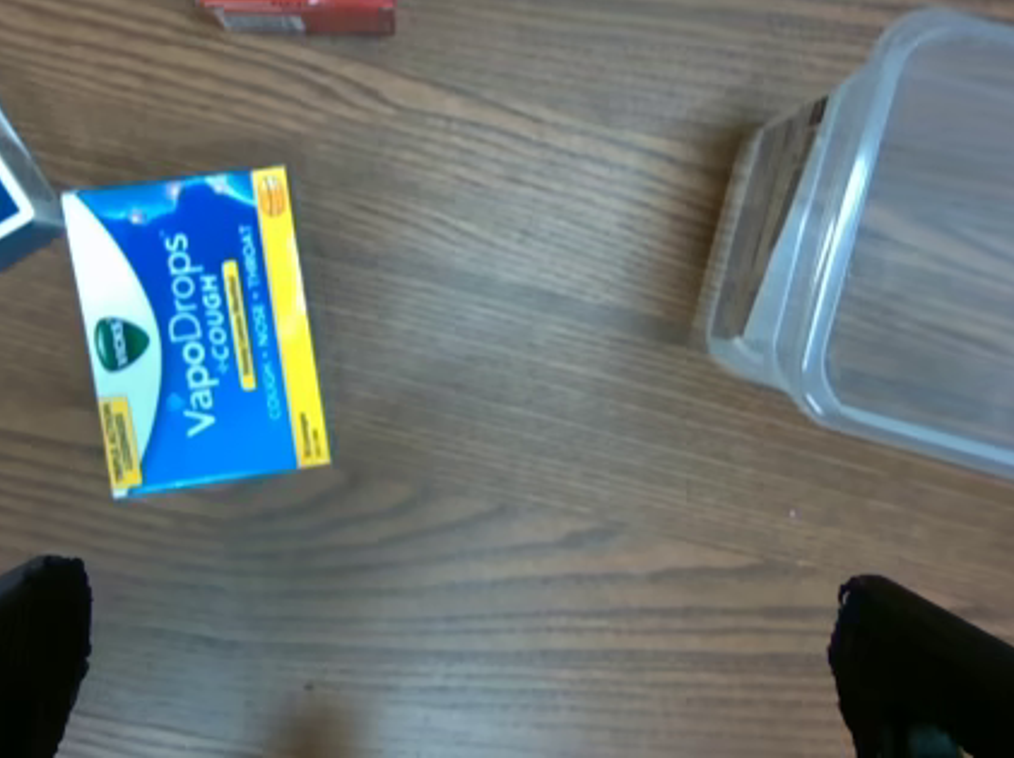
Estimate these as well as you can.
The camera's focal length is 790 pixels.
The physical length of the blue-yellow box comes to roughly 4 in.
For the blue-yellow box, the width is 3 in.
Seen from the camera, the blue-yellow box lies at a depth of 11 in.
